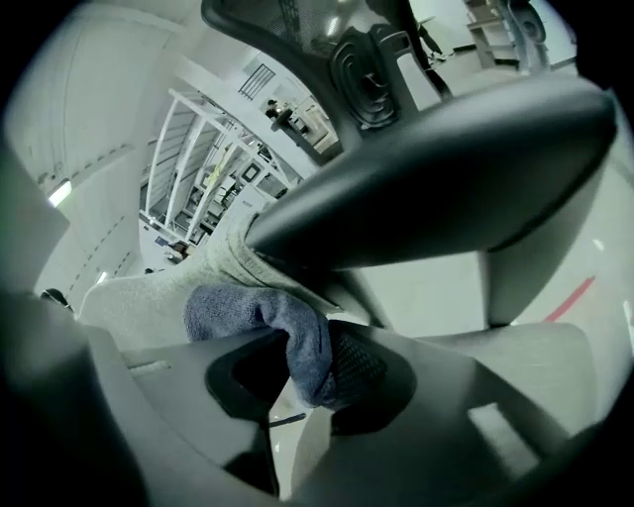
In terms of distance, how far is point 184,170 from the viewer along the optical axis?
1.329 metres

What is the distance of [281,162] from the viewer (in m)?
1.818

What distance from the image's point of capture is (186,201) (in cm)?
213.3

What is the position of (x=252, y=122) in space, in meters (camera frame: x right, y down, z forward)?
(-0.741, -1.513, 1.379)

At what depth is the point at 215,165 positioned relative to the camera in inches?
64.50

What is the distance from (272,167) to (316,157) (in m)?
1.094

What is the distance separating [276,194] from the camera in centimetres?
192.0

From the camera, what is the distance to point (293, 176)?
79.07 inches

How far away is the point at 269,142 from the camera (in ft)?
5.140

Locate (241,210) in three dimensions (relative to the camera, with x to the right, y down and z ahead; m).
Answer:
(-0.588, -0.316, 1.110)

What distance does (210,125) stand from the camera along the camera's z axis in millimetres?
1111

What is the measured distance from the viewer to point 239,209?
1104 millimetres

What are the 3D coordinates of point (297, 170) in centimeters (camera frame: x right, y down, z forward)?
(-22.4, -104.0, 183.0)
